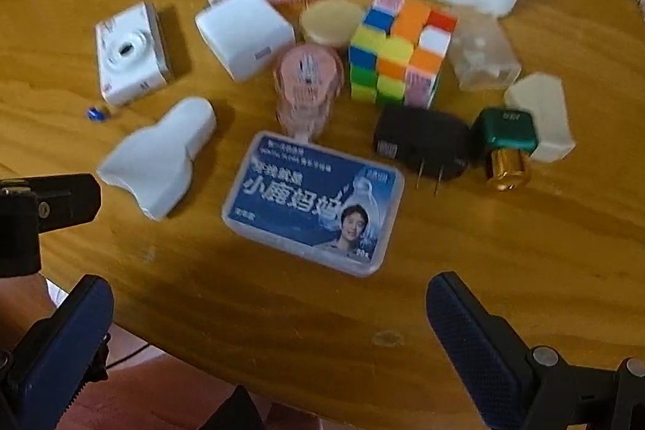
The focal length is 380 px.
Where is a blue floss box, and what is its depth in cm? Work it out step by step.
Pixel: (325, 206)
Endpoints: (237, 176), (391, 227)
Size in pixels = sqrt((391 - 237)**2 + (227 - 176)**2) = 162 px
Physical size ~ 8.6 cm
Depth = focal length * physical size / size in pixels = 380 * 8.6 / 162 = 20.2 cm
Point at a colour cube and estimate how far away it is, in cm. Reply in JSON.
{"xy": [400, 45], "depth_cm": 20.0}
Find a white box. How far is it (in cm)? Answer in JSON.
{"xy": [243, 29], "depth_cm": 25.2}
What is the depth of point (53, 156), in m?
0.28
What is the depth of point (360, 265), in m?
0.18
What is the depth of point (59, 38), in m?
0.33
